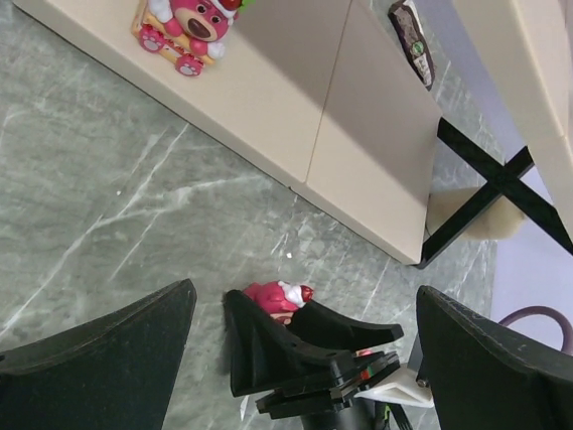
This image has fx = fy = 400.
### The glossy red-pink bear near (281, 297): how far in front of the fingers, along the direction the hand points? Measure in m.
0.080 m

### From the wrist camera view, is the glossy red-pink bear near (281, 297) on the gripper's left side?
yes

